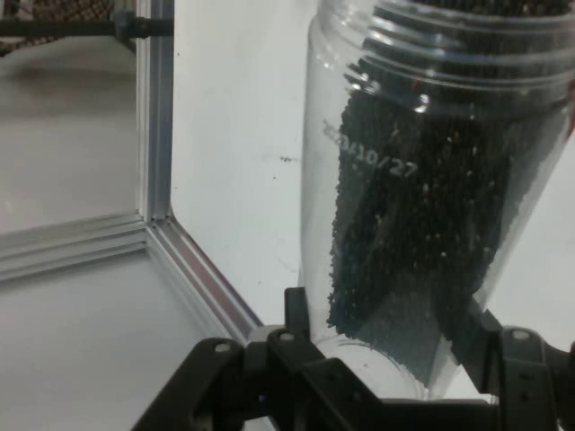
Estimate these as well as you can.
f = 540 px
[request] What's the z-distance of point x=62, y=40 from the camera? A rough figure will do.
[reply] 2128 mm
[request] Figure out whether point x=114, y=246 or point x=27, y=358 is nearer the camera.
[reply] point x=27, y=358
[request] Which is the more distant of point x=93, y=90 and point x=18, y=388?
[reply] point x=93, y=90
[request] Estimate depth: point x=226, y=321. A rough figure will do.
[reply] 854 mm
[request] Point x=179, y=259 is how far from the camera? A rough figure will do.
[reply] 976 mm
